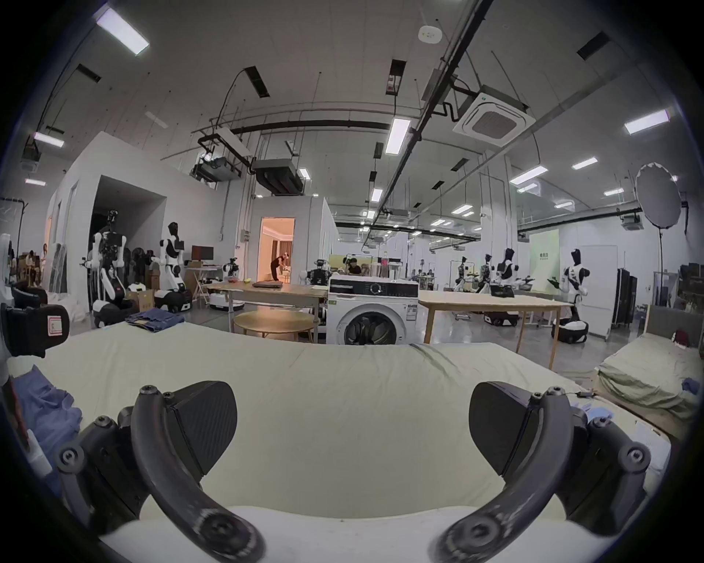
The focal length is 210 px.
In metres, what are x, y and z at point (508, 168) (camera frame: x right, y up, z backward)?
(5.333, 3.866, -5.071)

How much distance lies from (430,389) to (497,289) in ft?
5.991

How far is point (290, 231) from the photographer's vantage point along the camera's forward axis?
6.551m

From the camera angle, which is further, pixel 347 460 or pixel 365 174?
pixel 365 174

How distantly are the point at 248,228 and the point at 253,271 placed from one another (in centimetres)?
136.5

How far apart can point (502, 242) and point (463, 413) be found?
6.744 metres

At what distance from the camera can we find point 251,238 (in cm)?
601.8

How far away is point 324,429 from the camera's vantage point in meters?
0.363

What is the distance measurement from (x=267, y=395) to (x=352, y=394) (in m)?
0.227

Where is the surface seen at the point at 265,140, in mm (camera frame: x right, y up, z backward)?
(-2759, 4515, -5315)

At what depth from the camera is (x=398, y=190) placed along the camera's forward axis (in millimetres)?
8757

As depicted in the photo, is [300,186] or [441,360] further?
[300,186]

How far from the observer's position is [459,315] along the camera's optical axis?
430.9 centimetres

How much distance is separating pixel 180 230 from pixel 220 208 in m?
1.686

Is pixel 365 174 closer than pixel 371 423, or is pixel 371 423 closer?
pixel 371 423

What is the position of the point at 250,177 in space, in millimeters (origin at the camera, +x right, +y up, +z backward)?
(-3168, 3257, -5488)

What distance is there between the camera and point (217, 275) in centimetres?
473.1

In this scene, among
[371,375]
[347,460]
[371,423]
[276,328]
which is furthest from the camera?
[276,328]

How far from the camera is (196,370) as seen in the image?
19.41 inches

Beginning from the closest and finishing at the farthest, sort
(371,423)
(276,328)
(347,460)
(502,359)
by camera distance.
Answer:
1. (347,460)
2. (371,423)
3. (502,359)
4. (276,328)

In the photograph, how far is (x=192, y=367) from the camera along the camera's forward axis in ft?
1.642

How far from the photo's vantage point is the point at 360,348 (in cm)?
88.1

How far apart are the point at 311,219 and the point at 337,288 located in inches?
209.54
